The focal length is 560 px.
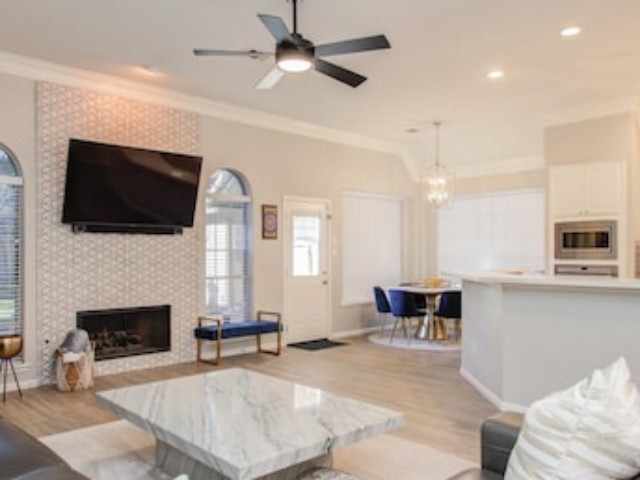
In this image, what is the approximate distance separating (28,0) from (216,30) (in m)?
1.33

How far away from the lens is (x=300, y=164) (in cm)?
756

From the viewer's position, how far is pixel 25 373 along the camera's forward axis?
5085mm

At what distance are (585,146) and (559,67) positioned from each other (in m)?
1.78

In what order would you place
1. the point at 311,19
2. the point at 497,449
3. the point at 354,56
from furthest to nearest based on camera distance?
1. the point at 354,56
2. the point at 311,19
3. the point at 497,449

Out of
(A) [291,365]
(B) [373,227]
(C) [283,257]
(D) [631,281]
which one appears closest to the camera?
(D) [631,281]

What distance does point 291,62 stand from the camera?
3573mm

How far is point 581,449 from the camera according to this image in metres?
1.51

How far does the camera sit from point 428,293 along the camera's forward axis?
7700 millimetres

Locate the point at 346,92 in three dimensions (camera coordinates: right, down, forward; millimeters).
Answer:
(288, -1603, 6077)

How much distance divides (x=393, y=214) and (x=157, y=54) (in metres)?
5.14

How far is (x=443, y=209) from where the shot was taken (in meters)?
9.35

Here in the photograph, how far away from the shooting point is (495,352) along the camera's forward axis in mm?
4696

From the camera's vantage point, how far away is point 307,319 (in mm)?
7664

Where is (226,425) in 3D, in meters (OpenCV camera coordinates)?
(-0.46, 0.91, 2.76)

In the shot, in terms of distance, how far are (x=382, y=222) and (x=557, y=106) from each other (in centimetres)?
315

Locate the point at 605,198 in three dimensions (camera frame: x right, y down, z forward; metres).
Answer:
(3.26, -0.48, 6.50)

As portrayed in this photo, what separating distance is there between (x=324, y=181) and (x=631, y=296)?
4.86 metres

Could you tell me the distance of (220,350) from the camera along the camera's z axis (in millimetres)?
6384

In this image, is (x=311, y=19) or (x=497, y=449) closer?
(x=497, y=449)

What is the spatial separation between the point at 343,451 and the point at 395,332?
5062mm

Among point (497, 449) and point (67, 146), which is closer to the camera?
point (497, 449)

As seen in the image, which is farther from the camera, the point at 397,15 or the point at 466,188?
the point at 466,188
